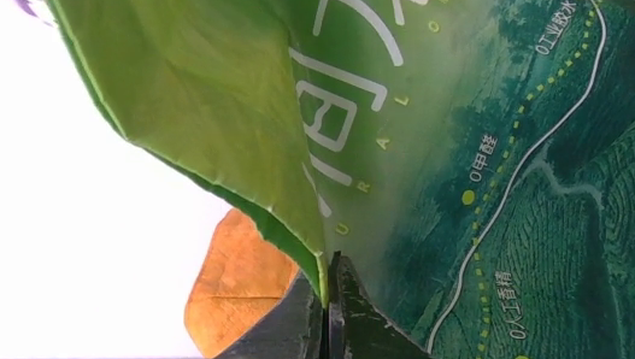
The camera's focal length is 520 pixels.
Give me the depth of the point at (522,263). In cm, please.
16.9 centimeters.

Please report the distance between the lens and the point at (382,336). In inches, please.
3.5 inches.

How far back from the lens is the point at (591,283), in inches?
6.7 inches.

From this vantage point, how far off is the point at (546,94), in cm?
16.9 centimeters.

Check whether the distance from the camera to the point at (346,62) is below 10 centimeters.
No.

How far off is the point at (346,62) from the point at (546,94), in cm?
6.9 centimeters.

